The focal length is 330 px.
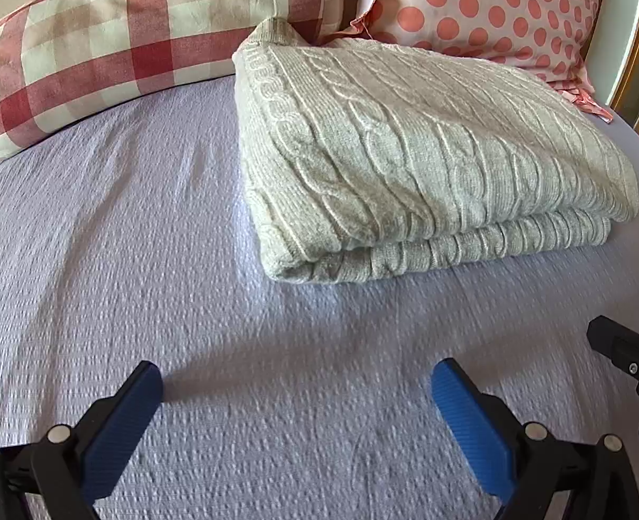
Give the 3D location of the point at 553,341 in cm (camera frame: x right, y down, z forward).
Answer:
(11.2, 3.6, 12.1)

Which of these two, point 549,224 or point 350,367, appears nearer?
point 350,367

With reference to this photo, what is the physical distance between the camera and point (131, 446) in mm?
73

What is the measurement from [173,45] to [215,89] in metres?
0.058

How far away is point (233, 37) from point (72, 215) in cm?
18.9

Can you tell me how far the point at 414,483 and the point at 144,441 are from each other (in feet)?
0.316

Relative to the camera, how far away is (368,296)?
132 millimetres

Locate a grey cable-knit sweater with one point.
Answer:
(417, 152)

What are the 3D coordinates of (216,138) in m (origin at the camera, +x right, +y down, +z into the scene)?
(-0.067, -0.082, 0.197)

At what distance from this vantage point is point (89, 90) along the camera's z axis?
0.633 feet

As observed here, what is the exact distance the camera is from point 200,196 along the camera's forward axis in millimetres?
163

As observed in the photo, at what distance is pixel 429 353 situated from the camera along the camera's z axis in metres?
0.117

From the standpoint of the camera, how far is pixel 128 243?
0.466ft

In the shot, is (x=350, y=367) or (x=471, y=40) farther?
(x=471, y=40)

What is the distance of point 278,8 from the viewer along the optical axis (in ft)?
0.689

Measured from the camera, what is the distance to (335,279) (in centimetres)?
12.9

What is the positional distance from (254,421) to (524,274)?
0.143 meters

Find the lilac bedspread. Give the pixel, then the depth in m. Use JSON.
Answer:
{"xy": [142, 268], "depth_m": 0.133}

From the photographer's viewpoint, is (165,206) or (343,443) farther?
(165,206)

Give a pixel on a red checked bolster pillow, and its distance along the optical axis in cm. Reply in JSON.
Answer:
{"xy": [131, 41], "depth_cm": 18.2}
